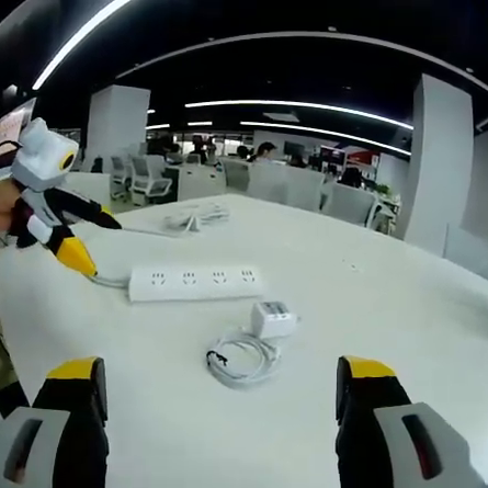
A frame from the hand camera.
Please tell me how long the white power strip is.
19.7 cm

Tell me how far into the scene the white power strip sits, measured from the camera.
33.6 cm

